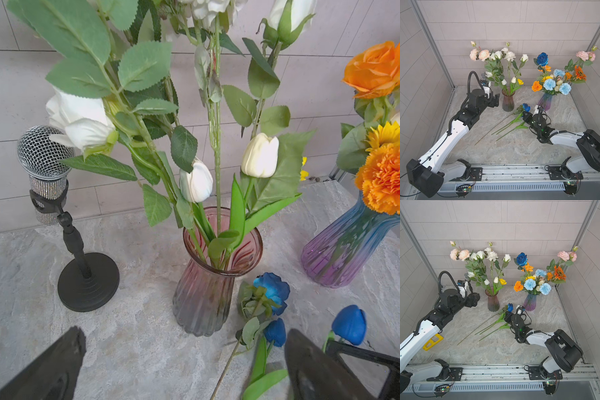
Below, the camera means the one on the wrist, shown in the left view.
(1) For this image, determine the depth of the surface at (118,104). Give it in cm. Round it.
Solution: The surface at (118,104) sits about 17 cm away.
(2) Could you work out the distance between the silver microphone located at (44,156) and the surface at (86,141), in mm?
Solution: Around 82 mm, point to point.
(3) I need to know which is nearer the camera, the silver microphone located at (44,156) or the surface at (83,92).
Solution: Closer: the surface at (83,92)
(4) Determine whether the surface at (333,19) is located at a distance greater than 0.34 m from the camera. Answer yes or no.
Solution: Yes.
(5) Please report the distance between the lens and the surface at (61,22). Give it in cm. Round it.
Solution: Roughly 12 cm.
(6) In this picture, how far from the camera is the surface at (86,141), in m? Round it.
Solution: About 0.16 m from the camera.
